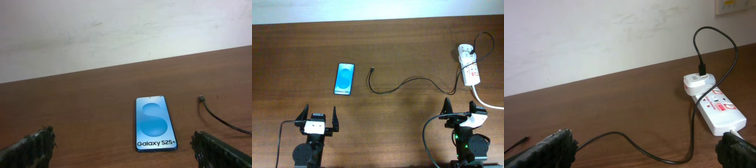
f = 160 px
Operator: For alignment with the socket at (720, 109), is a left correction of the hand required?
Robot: No.
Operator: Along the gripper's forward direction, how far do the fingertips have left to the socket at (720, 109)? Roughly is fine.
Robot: 18 centimetres.
